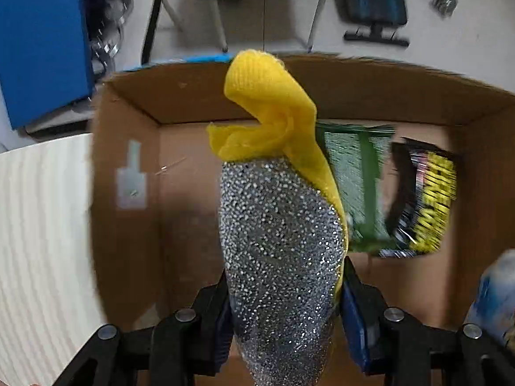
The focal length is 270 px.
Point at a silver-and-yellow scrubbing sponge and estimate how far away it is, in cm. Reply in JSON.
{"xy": [281, 246], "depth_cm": 8.5}
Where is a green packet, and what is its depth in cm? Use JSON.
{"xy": [356, 184], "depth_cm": 21.0}
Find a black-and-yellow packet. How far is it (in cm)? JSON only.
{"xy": [427, 202], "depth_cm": 22.3}
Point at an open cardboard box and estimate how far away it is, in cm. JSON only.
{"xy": [127, 211], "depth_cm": 16.7}
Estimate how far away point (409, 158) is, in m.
0.227
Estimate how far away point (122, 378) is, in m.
0.053
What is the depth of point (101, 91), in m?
0.147
